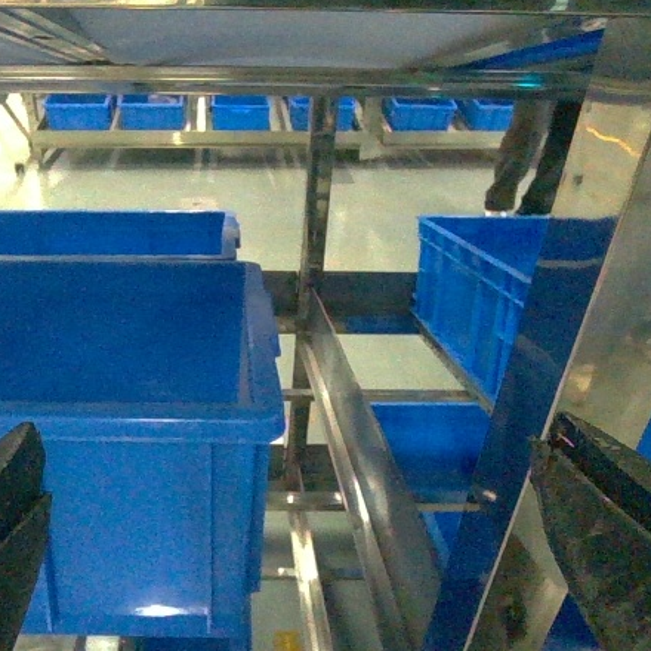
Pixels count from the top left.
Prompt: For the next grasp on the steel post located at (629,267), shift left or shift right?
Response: right

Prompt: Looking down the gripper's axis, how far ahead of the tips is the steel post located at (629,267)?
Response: 3.5 in from the fingertips.

